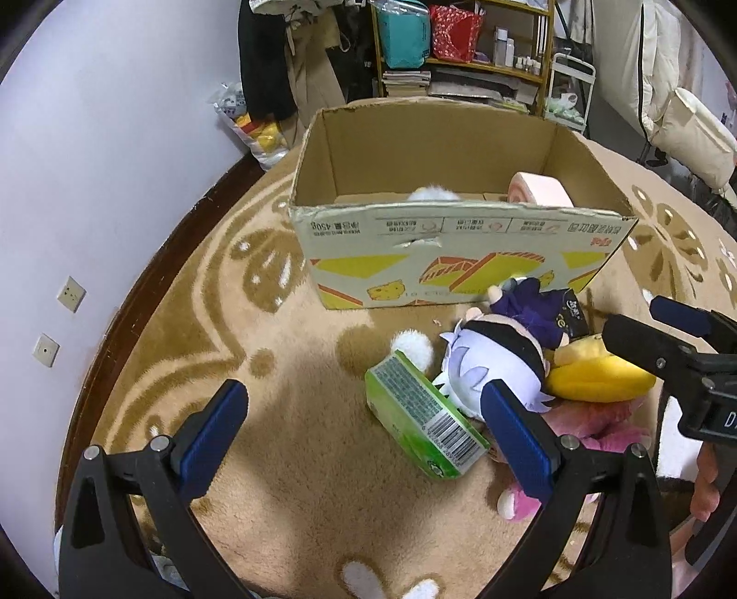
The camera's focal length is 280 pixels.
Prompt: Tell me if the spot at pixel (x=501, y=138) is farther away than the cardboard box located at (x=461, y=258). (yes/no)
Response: Yes.

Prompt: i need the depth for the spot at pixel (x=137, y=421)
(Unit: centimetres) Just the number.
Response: 19.2

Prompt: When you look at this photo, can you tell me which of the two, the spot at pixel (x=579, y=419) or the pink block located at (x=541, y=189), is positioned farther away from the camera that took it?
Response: pink block located at (x=541, y=189)

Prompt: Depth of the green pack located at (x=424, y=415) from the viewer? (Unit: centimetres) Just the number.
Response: 13.2

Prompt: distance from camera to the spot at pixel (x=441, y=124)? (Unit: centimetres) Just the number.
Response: 21.9

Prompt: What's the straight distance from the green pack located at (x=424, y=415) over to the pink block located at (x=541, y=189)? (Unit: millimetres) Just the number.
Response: 226

